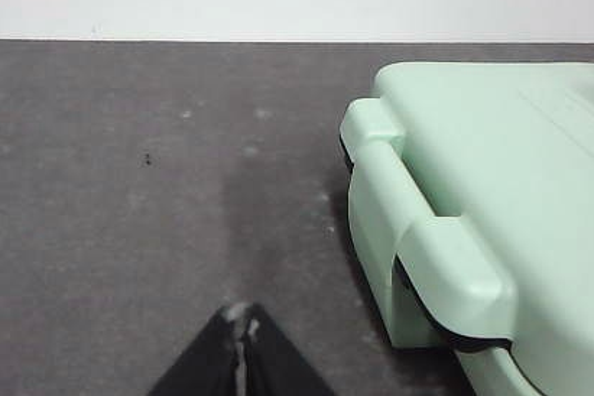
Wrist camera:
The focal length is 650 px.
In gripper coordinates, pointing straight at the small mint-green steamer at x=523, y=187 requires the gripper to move down.
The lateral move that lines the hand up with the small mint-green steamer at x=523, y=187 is 11.6 cm to the right.
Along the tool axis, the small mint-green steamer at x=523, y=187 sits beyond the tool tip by 14.8 cm.
